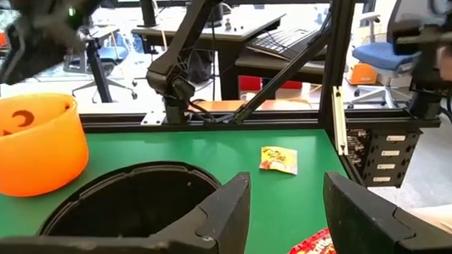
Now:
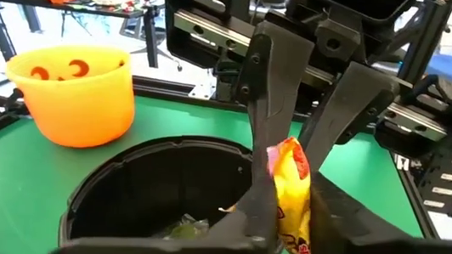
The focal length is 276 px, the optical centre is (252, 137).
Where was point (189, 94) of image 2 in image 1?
[142, 123]
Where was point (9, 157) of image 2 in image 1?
out of view
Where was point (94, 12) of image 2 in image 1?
hidden
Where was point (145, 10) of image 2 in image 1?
[87, 44]
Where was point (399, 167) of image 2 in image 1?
[340, 153]
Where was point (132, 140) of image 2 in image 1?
[88, 177]
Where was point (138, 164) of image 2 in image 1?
[95, 198]
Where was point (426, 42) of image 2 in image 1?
[340, 42]
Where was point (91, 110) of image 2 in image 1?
[42, 157]
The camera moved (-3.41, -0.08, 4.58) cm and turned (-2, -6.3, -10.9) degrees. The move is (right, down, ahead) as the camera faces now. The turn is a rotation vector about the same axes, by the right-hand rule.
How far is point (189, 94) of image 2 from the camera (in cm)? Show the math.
Match in image 1: (142, 123)
Lens distortion: small
Corrected for the turn = (142, 123) rotated by (2, 6.3, 10.9) degrees = (181, 97)
Disparity in x = 181 - 189 = -8 px, too small to triangulate
Depth: about 62.9 cm
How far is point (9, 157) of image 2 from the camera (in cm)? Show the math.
Match in image 1: out of view, so can't triangulate
Depth: about 42.9 cm
